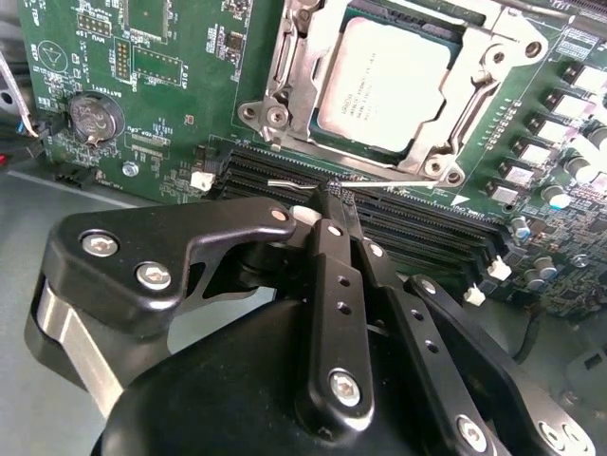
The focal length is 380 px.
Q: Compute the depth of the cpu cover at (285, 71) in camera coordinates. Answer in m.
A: 0.142 m
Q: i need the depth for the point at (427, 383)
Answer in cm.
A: 7.4 cm
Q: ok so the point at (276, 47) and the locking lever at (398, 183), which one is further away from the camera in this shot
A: the locking lever at (398, 183)
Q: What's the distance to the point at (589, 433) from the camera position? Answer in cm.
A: 16.2 cm
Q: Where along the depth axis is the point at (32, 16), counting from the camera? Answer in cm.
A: 14.6 cm
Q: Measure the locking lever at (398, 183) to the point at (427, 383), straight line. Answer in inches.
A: 4.3 in
